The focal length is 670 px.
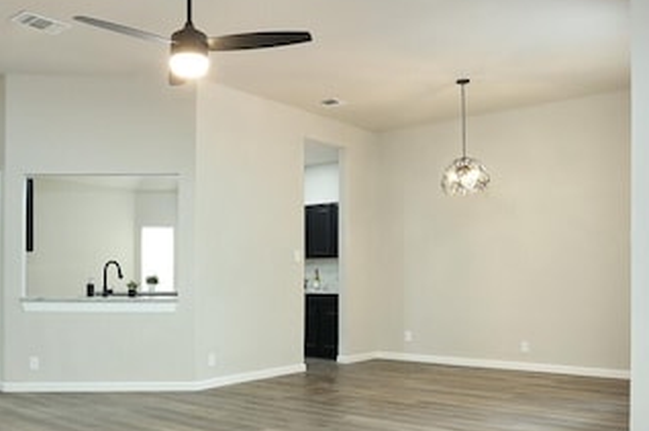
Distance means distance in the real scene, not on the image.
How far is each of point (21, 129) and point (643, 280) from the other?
5.16 meters

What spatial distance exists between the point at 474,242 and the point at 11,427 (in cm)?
570

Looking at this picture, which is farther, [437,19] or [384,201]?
[384,201]

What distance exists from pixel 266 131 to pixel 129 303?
2.35m

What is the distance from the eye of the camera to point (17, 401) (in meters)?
5.31

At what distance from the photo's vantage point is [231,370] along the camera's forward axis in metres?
6.45

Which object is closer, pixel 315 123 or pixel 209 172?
pixel 209 172

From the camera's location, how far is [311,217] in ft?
29.8

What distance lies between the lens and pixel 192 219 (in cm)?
620

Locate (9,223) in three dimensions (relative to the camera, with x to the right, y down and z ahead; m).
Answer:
(-2.91, 0.07, 5.93)

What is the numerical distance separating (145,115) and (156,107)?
12cm

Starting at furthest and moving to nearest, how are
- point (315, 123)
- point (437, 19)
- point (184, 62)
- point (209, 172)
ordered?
point (315, 123), point (209, 172), point (437, 19), point (184, 62)

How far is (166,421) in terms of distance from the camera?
15.5 feet

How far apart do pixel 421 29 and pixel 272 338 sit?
341 centimetres

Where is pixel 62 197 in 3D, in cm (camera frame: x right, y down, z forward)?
(-247, -17, 613)

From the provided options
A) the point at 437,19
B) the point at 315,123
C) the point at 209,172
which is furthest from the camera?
the point at 315,123

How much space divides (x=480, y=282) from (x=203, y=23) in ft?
15.7

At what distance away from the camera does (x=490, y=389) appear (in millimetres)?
6452

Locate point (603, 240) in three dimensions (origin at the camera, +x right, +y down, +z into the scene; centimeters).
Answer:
(293, 29, 750)

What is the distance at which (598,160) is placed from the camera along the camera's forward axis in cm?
756

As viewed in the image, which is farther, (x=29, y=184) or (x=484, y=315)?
(x=484, y=315)

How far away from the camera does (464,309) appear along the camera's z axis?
830cm

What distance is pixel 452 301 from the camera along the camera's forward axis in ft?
27.6
